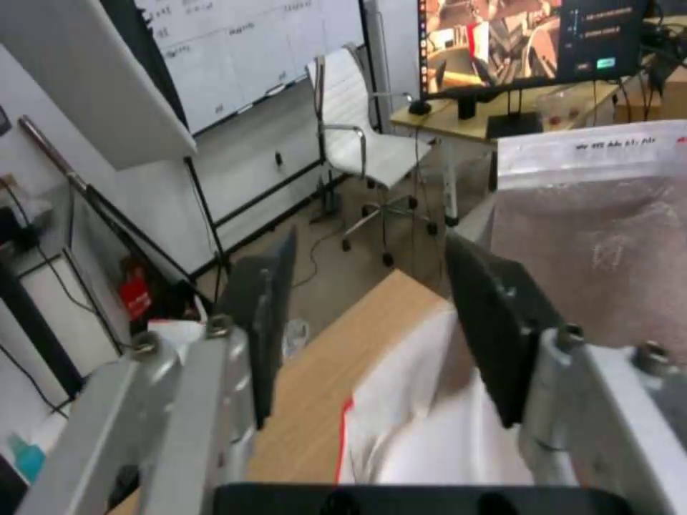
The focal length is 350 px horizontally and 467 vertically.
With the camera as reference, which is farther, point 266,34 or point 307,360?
point 266,34

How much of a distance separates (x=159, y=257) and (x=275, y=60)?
143.5 cm

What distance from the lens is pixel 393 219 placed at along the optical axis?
2785mm

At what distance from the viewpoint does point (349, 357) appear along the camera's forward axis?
0.666 m

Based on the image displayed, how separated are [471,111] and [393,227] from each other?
1386mm

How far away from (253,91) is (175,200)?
2.798 ft

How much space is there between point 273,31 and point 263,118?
20.06 inches

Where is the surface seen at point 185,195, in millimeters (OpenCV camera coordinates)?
(-1197, -350, 2647)

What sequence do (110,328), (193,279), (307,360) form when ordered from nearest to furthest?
(307,360), (110,328), (193,279)

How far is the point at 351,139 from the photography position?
7.342ft

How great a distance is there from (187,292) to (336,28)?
2.033 m

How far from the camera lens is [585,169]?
10.39 inches

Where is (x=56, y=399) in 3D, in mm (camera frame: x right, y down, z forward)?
(-919, 345, 1102)

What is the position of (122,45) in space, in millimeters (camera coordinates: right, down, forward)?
(-715, -515, 1121)

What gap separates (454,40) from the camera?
1182mm

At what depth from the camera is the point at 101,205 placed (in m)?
2.222

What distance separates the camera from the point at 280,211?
10.166ft

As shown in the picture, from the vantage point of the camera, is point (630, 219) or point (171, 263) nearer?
point (630, 219)

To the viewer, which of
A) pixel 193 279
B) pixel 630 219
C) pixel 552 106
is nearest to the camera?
pixel 630 219

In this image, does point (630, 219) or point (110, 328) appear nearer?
point (630, 219)

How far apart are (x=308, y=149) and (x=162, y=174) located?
4.090 ft

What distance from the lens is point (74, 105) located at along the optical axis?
1.322 meters

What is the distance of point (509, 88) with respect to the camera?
3.731ft
